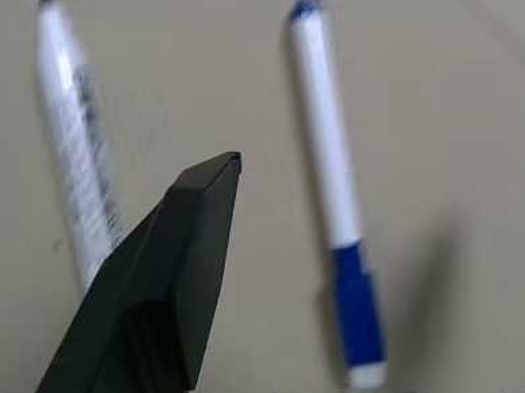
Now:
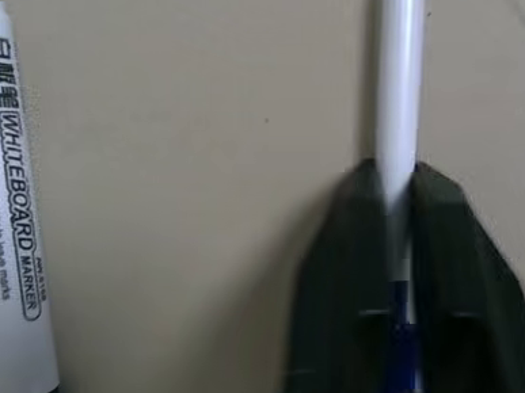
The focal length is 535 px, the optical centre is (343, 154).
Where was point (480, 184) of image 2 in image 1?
[437, 170]
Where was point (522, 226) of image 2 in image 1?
[472, 199]
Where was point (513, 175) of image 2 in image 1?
[461, 161]
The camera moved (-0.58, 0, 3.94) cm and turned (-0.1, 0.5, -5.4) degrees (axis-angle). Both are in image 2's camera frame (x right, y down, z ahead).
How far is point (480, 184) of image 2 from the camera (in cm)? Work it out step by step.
Same point in image 1: (437, 170)
Lens distortion: small
With the camera's turn undone = (437, 170) rotated by (0.1, -0.5, 5.4) degrees = (430, 178)
Disparity in x = 430 - 480 = -50 px
Pixels from centre = 430 - 343 = 87 px
Depth = (focal length * move right - pixels from centre * move ahead) / disparity = (535 * (-0.58) - 87 * 3.94) / (-50) = (-310.3 - 342.78) / (-50) = -653.08 / (-50) = 13.1 cm
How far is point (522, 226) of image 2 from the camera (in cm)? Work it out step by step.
Same point in image 1: (472, 199)
Lens distortion: small
With the camera's turn undone = (472, 199) rotated by (0.1, -0.5, 5.4) degrees = (462, 210)
Disparity in x = 462 - 522 = -60 px
Pixels from centre = 462 - 343 = 119 px
Depth = (focal length * move right - pixels from centre * move ahead) / disparity = (535 * (-0.58) - 119 * 3.94) / (-60) = (-310.3 - 468.86) / (-60) = -779.16 / (-60) = 13.0 cm
